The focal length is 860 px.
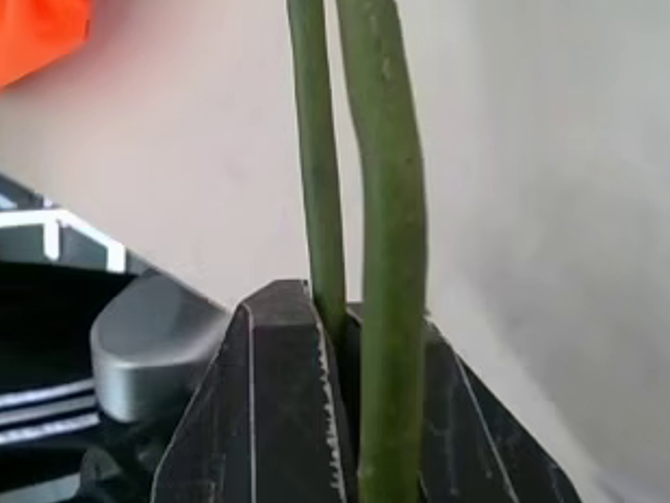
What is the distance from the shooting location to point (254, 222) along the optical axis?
167 millimetres

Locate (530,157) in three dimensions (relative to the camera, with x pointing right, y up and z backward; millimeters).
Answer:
(26, 13, -117)

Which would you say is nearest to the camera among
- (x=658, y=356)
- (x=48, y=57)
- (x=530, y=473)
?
(x=530, y=473)

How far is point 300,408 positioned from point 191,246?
122 mm

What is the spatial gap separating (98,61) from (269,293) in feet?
0.456

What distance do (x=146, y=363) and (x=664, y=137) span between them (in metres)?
0.384

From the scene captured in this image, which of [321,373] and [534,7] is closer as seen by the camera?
[321,373]

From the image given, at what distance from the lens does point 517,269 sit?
120 mm

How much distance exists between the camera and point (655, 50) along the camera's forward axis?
10.3 centimetres

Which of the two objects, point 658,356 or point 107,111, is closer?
point 658,356

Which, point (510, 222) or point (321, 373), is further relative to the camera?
point (510, 222)

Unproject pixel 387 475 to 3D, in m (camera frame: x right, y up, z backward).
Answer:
(0.004, -0.017, -0.064)

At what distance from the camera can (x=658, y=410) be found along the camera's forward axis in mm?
106

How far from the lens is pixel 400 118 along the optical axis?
7.4 centimetres

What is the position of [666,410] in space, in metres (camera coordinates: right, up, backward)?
(0.040, -0.019, -0.106)

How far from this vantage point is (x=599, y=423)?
0.113 metres

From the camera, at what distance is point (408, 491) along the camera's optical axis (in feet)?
0.208

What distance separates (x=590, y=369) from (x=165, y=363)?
1.198 feet

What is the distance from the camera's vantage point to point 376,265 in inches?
2.77

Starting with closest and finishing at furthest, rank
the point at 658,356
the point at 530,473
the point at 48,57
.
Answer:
1. the point at 530,473
2. the point at 658,356
3. the point at 48,57

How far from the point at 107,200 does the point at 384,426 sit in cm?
16.2

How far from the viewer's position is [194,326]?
47.6 centimetres

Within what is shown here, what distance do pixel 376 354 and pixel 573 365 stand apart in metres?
0.054
